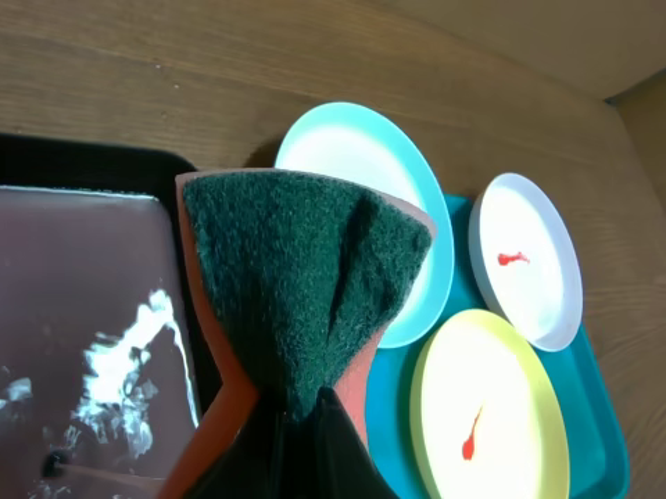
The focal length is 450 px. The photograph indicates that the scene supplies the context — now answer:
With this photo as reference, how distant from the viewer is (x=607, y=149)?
2.734 feet

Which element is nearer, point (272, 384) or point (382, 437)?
point (272, 384)

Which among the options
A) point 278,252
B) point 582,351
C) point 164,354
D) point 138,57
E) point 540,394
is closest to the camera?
point 278,252

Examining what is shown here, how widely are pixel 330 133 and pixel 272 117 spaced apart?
0.159 ft

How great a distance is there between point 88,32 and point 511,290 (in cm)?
41.4

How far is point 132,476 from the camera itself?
209 millimetres

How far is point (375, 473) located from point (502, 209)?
0.457m

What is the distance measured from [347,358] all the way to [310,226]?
27mm

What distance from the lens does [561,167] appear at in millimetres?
675

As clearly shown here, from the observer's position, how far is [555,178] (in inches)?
25.48

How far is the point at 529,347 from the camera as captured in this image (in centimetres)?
42.2

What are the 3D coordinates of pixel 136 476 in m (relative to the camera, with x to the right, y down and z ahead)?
(-0.096, 0.111, 0.211)

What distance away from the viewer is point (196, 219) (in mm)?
82

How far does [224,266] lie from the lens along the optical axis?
83 mm

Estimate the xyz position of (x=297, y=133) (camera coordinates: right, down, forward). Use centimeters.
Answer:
(-2.5, -8.0, 31.0)

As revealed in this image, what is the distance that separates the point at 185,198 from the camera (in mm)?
82

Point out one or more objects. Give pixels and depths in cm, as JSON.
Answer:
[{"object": "sponge", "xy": [301, 270], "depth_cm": 8.3}]

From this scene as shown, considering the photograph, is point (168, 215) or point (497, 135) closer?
point (168, 215)
